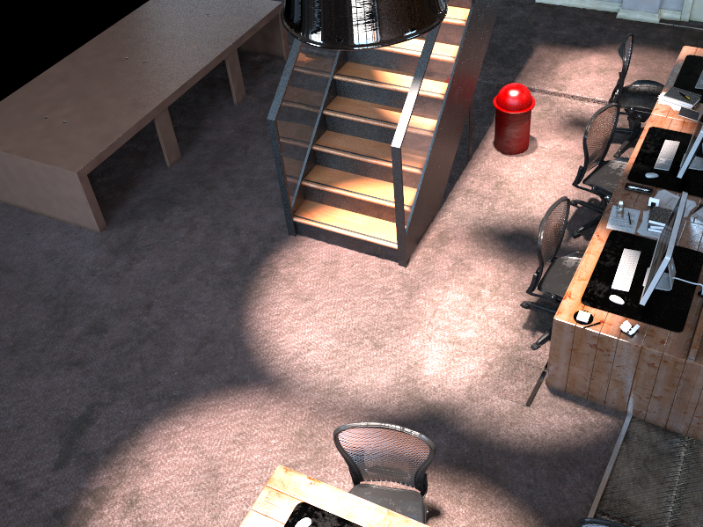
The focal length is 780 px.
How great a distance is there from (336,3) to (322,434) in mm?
4237

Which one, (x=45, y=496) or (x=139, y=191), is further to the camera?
(x=139, y=191)

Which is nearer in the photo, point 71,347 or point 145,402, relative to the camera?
point 145,402

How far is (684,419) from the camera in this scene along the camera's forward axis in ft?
17.4

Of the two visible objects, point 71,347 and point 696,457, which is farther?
point 71,347

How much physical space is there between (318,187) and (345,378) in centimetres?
193

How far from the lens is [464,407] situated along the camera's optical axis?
18.8 ft

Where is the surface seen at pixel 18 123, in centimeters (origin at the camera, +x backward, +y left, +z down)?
(-775, 329, -139)

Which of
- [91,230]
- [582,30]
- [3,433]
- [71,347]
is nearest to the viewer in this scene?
[3,433]

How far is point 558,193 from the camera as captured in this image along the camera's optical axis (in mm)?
7410

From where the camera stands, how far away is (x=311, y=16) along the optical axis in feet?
6.31

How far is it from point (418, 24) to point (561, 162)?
6147 millimetres

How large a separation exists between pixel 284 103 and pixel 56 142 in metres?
2.42

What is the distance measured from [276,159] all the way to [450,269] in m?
1.78

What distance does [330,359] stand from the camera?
6175mm

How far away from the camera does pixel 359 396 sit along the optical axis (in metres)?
5.89

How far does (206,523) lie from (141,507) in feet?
1.59

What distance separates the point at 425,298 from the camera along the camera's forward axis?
258 inches

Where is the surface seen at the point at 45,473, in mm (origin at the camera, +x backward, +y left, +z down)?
(-5644, 2175, 1492)

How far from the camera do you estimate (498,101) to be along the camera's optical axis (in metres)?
7.63

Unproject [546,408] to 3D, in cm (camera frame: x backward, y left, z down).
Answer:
(-566, -142, 105)

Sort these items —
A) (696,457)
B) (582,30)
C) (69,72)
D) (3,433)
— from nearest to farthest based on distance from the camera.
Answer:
(696,457)
(3,433)
(69,72)
(582,30)

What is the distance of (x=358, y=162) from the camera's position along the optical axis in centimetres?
706
